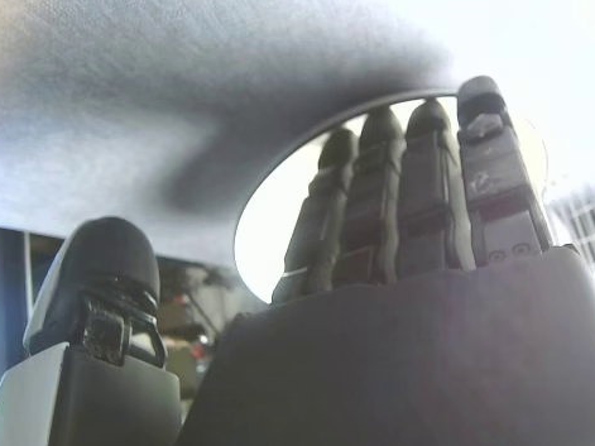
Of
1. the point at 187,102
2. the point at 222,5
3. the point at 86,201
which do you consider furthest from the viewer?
the point at 86,201

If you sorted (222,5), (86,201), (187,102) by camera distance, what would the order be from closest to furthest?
(222,5) → (187,102) → (86,201)

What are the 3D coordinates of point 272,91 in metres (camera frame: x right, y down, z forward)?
(-0.010, -0.053, 0.167)

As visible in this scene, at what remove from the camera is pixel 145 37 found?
12.6 cm

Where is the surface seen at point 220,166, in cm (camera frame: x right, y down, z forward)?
(-4.2, -3.1, 22.9)

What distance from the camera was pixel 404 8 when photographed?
0.132m

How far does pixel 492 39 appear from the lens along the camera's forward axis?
0.511 ft

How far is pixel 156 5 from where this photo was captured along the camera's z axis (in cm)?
11.5

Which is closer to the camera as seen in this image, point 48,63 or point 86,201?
point 48,63

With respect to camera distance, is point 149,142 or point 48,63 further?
point 149,142

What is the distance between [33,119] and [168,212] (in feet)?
0.462

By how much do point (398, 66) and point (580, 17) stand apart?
70mm

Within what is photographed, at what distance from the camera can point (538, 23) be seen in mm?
152

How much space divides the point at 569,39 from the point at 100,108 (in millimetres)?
188

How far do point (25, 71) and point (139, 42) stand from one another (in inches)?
1.48

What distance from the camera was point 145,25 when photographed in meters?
0.122

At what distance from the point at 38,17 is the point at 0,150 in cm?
8.7

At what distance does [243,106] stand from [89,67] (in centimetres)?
5.9

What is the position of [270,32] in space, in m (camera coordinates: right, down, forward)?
(-0.008, -0.061, 0.133)

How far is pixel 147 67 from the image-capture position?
14.0 centimetres

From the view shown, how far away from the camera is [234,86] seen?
6.26 inches

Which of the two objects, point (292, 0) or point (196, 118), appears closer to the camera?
point (292, 0)

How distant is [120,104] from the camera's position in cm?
15.8
